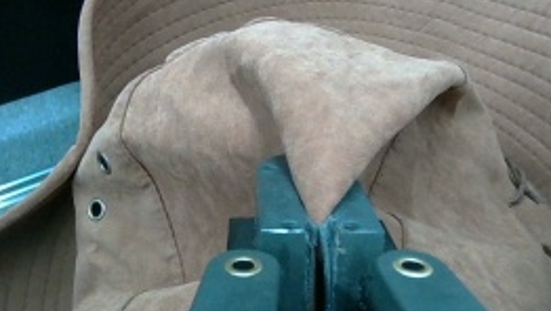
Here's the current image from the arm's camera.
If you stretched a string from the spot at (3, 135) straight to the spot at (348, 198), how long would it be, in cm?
It's about 164.9 centimeters.
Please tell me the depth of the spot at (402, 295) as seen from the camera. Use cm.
It's 6.6 centimeters away.
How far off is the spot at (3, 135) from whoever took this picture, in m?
Maybe 1.467 meters.
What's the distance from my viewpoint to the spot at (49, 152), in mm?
Roughly 1410 millimeters.
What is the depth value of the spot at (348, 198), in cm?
Its depth is about 9.4 centimeters.
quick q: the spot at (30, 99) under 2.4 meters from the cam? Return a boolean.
true
